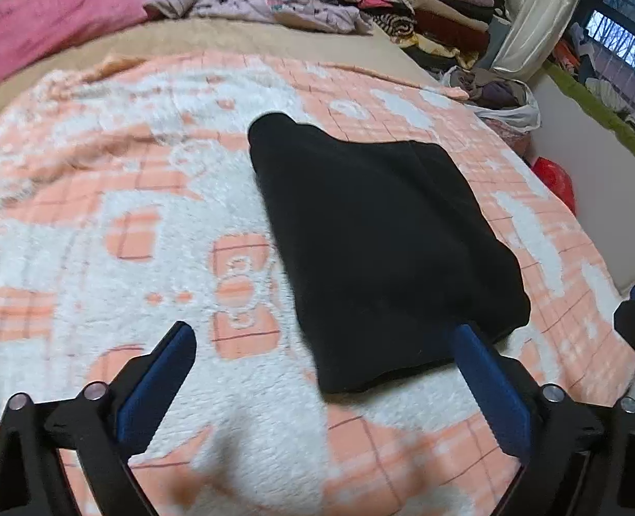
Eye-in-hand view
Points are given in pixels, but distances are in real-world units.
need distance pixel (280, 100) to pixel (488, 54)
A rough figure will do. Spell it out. sixty-eight inches
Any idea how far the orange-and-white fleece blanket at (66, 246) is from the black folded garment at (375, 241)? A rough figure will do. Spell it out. ten inches
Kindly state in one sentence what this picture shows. The picture shows two grippers with blue pads positioned near a black folded cloth item on an orange-and-white blanket, with piles of clothing in the background.
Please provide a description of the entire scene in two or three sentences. A black folded cloth item lies on an orange-and-white patterned blanket, with two dark gripper devices bearing blue pads extending in from the lower left and lower right. Behind the blanket are a beige surface, pink and pale fabrics, and piles of assorted clothing. At the right, a red item is beside a pale wall or panel, and part of a window is visible in the upper corner.
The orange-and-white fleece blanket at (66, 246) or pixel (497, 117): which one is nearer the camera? the orange-and-white fleece blanket at (66, 246)
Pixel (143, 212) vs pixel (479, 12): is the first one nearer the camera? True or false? true
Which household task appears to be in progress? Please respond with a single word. Folding
